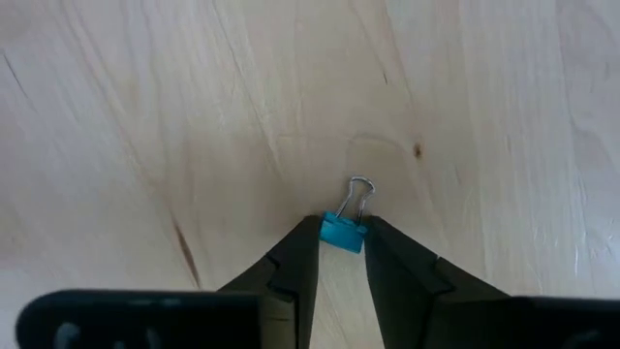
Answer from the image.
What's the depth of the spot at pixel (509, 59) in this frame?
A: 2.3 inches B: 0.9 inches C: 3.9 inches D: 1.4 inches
C
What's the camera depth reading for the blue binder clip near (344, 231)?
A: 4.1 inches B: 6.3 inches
A
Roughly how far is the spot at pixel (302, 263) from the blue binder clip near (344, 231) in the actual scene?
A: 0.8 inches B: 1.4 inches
B
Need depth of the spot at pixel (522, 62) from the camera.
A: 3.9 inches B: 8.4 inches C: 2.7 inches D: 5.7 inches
A
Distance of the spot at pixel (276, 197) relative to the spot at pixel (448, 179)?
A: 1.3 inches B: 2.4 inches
B
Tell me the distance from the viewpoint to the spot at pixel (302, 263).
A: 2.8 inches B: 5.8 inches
A
